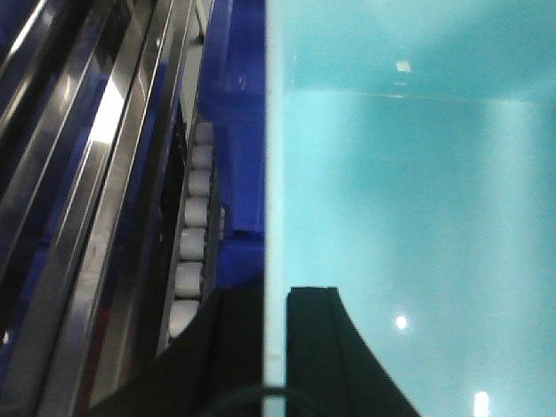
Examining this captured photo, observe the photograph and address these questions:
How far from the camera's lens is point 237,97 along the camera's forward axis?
28.7cm

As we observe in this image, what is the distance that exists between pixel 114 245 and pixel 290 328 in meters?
0.336

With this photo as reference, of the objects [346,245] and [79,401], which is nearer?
[346,245]

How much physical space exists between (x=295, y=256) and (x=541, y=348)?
117 millimetres

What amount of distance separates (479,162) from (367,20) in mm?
88

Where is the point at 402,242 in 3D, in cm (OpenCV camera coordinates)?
(5.9, 1.6, 21.2)

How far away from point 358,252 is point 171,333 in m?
0.220

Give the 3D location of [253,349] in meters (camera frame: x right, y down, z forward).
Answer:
(-0.005, 0.027, 0.087)

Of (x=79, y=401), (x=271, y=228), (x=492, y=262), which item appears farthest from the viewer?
(x=79, y=401)

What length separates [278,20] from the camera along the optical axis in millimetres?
125

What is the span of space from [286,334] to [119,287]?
0.339 m

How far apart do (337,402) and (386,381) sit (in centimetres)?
1.0

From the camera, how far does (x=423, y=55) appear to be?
0.218 metres

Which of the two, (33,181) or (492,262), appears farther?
(33,181)

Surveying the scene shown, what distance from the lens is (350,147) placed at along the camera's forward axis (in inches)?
8.78

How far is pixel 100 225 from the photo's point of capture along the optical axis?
1.288ft

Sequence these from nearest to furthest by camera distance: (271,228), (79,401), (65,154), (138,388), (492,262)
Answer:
1. (138,388)
2. (271,228)
3. (492,262)
4. (79,401)
5. (65,154)

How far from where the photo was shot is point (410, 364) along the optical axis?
20.7 cm

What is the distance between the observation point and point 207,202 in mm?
438

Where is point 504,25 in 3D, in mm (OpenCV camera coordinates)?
(104, -84, 203)

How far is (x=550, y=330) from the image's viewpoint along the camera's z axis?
0.207 metres

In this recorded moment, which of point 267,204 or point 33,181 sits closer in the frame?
point 267,204

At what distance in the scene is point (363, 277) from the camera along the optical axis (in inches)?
8.33
